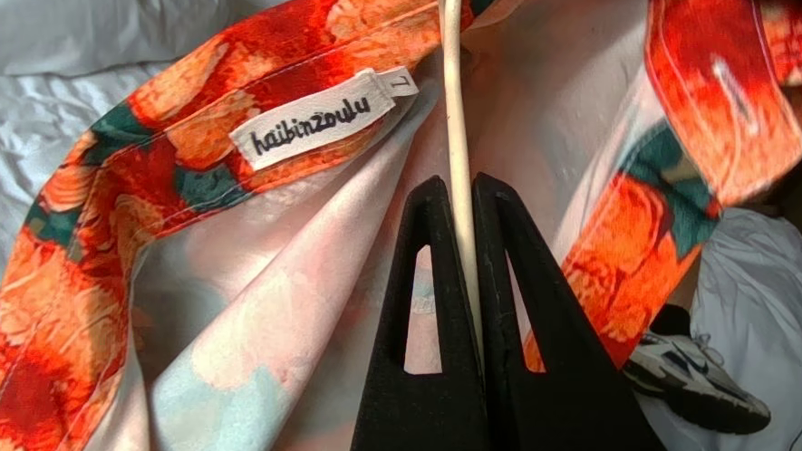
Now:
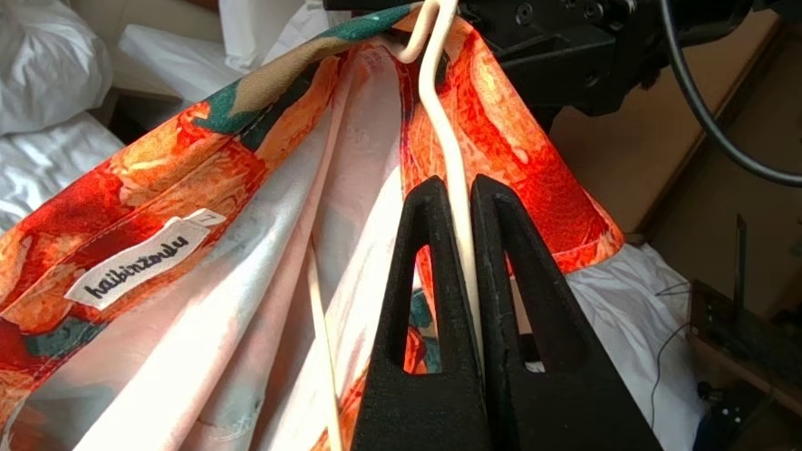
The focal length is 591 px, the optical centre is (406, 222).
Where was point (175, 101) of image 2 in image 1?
hidden
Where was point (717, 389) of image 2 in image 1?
out of view
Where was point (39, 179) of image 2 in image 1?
hidden
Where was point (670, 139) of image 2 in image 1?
out of view
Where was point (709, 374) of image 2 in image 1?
out of view
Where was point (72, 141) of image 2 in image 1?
hidden
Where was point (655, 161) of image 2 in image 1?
hidden
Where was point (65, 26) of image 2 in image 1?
out of view
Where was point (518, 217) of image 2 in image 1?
on the gripper
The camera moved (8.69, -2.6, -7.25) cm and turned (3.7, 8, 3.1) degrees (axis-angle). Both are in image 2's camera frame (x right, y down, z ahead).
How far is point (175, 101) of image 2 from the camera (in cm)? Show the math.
Match in image 1: hidden, so can't triangulate
Depth by eye ≈ 182.9 cm
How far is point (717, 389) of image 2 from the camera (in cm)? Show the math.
Match in image 1: out of view, so can't triangulate
Depth by eye ≈ 131.1 cm
